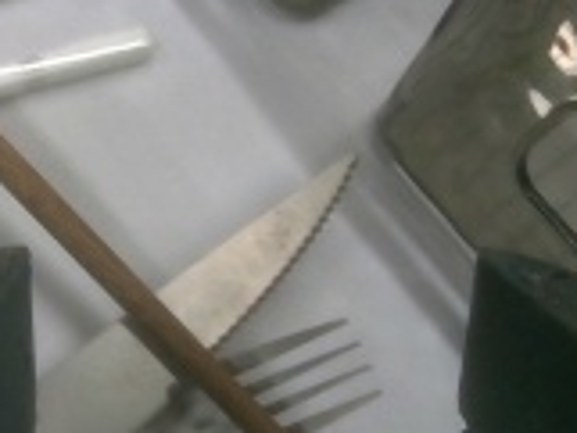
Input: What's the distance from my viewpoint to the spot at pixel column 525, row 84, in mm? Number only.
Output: 165
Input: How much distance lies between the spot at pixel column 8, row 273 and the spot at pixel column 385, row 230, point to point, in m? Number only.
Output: 0.128
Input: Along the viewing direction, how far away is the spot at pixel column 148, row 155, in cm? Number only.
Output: 19.3
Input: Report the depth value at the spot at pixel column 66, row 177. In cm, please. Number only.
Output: 18.5
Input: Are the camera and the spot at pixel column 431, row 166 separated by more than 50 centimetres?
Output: No.
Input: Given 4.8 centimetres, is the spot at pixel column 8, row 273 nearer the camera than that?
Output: No.
